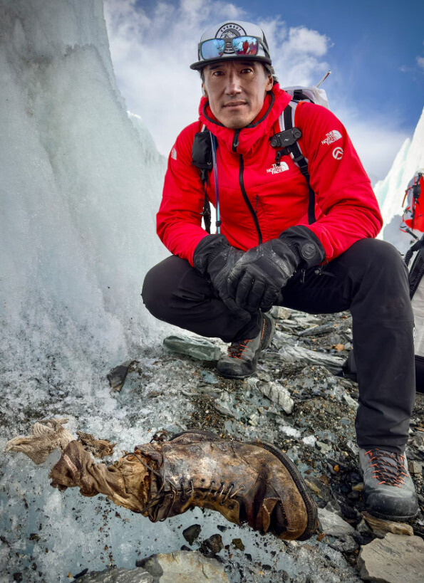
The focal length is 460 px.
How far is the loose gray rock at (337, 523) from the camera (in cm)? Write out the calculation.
Opposite edges: (318, 516), (354, 532)
Real size ~ 6.9 cm
Apparent size = sqrt((354 - 318)**2 + (532 - 516)**2) = 39 px
Distance from the camera = focal length * real size / apparent size = 460 * 6.9 / 39 = 81.4 cm
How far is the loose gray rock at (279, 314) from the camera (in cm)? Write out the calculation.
Opposite edges: (269, 311), (291, 315)
Real size ~ 9.0 cm
Apparent size = sqrt((291 - 269)**2 + (315 - 311)**2) = 22 px
Distance from the camera = focal length * real size / apparent size = 460 * 9.0 / 22 = 188.2 cm
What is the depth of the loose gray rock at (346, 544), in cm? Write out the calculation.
Opposite edges: (330, 545), (358, 545)
Real size ~ 4.7 cm
Apparent size = 358 - 330 = 28 px
Distance from the camera = focal length * real size / apparent size = 460 * 4.7 / 28 = 77.2 cm
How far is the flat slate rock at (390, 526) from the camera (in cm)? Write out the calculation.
Opposite edges: (362, 517), (413, 532)
Real size ~ 9.0 cm
Apparent size = sqrt((413 - 362)**2 + (532 - 517)**2) = 53 px
Distance from the camera = focal length * real size / apparent size = 460 * 9.0 / 53 = 78.1 cm
